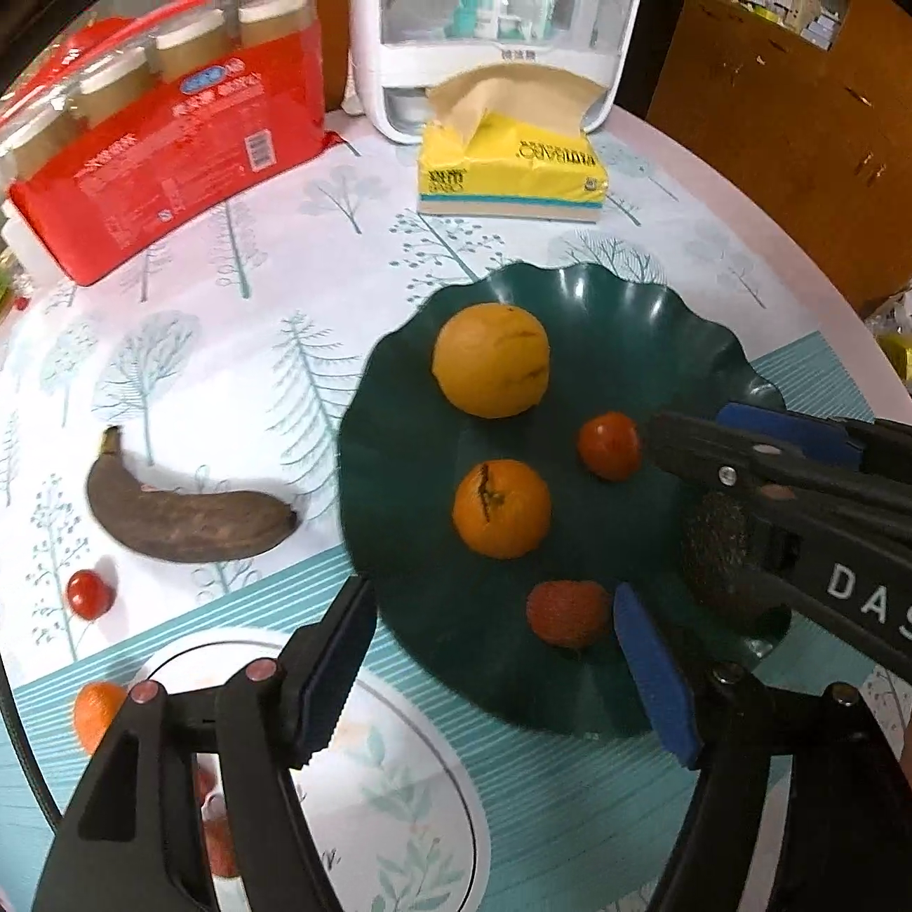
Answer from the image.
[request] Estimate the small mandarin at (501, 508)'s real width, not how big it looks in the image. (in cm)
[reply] Roughly 3.8 cm.
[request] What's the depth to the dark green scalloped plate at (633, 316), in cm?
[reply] Looks like 22.3 cm.
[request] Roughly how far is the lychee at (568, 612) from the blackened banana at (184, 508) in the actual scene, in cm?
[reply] It comes to 16.4 cm.
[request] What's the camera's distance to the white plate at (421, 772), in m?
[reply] Somewhere near 0.150 m.
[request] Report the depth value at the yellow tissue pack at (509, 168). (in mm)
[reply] About 233 mm from the camera.
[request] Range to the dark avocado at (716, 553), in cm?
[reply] Its depth is about 14.9 cm.
